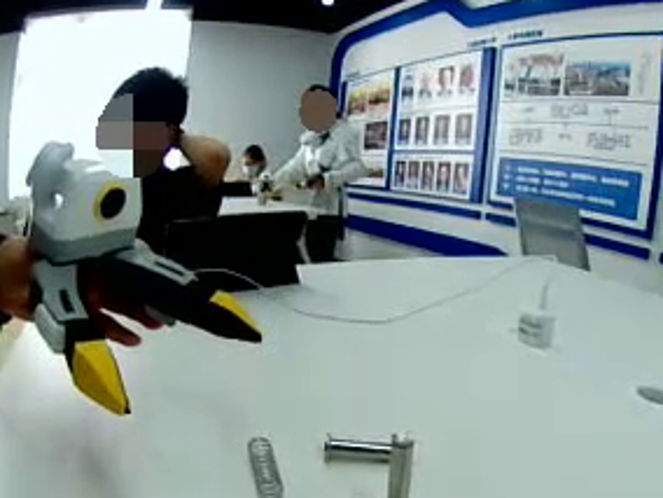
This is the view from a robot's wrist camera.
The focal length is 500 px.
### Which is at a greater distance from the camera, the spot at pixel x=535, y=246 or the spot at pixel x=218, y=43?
the spot at pixel x=218, y=43

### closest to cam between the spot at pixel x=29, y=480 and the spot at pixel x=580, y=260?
the spot at pixel x=29, y=480

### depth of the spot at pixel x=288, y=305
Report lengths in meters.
0.68 metres

